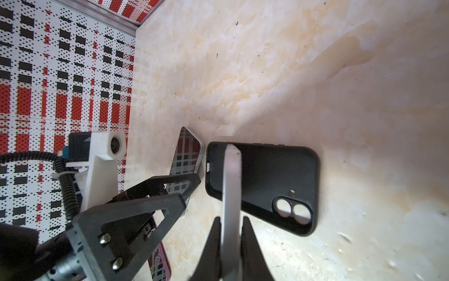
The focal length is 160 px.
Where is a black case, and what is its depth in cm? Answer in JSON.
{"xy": [279, 169], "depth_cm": 15.5}
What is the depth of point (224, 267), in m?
0.063
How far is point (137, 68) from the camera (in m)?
0.497
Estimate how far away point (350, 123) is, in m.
0.125
